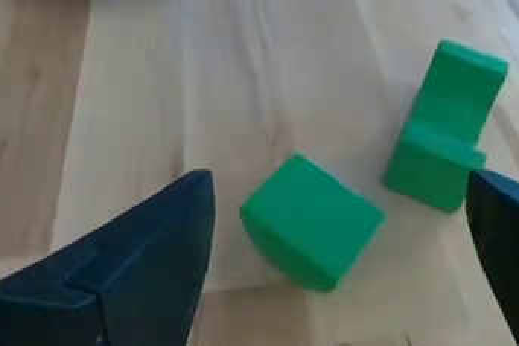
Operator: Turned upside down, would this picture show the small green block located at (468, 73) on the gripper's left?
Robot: yes
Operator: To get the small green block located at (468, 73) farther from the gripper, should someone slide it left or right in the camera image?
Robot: right
